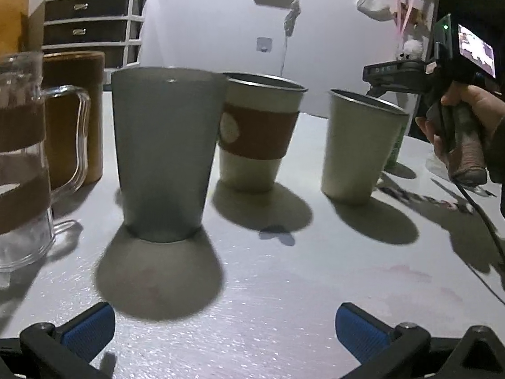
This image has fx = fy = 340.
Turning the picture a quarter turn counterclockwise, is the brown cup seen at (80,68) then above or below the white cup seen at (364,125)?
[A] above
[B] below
B
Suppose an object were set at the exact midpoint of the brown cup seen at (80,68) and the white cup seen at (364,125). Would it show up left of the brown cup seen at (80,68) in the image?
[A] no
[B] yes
A
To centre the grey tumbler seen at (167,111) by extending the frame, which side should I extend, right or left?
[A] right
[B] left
B
